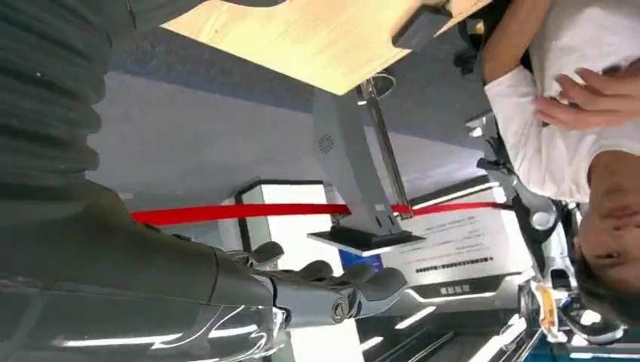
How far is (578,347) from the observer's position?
11.936 feet

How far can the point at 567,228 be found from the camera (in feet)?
5.16

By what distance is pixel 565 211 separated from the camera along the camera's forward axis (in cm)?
159.3

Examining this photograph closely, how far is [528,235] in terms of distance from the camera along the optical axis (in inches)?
63.42
